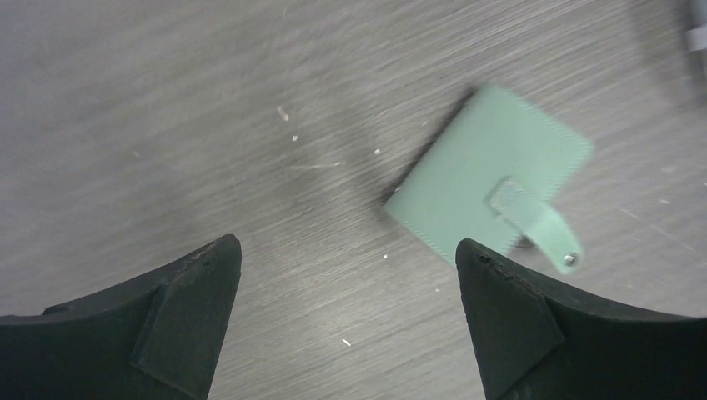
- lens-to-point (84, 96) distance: 23.2 centimeters
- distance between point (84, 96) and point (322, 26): 16.1 centimeters
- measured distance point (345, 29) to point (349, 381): 24.6 centimeters
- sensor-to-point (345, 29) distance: 23.3 centimeters
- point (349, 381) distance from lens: 26.4 centimeters
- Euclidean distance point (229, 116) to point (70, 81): 10.4 centimeters
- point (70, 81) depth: 23.1 centimeters
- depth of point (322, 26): 23.2 centimeters
